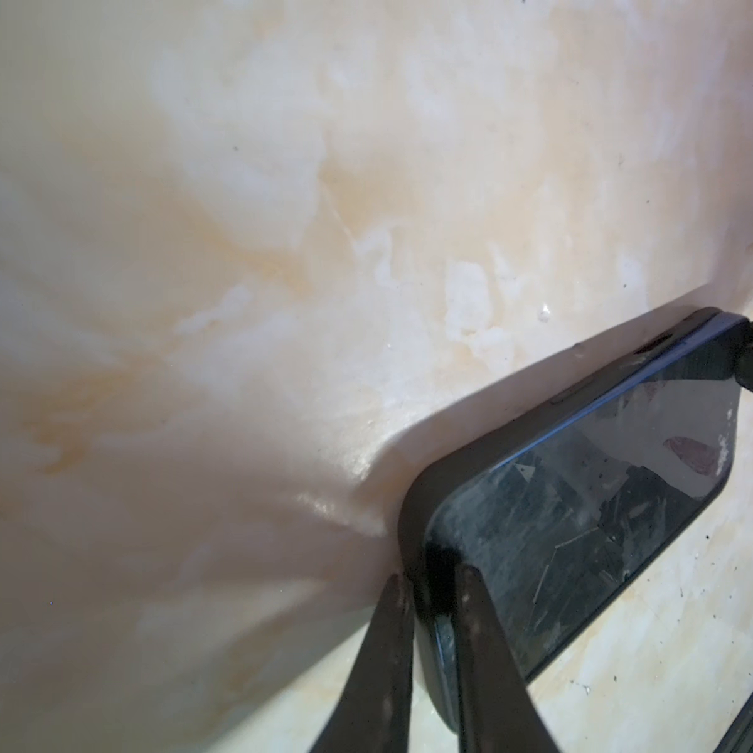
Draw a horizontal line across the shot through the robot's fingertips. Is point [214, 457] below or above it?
Above

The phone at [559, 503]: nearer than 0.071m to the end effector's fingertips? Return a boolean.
True

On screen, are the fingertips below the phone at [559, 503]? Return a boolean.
True

